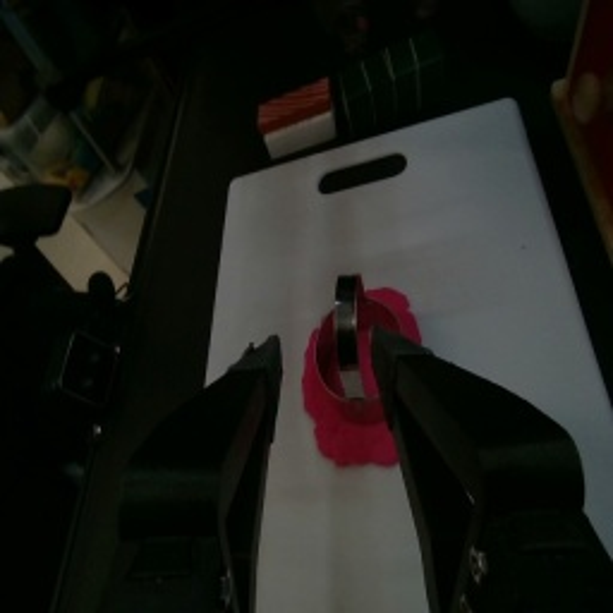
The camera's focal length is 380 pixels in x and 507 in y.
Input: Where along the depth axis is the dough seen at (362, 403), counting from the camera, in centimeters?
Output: 23.2 cm.
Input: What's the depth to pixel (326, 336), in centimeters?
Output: 26.4 cm.
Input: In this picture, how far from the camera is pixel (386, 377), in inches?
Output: 5.0 in.
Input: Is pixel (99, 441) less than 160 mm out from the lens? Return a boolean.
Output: False
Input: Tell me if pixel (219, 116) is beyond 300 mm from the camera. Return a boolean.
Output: True
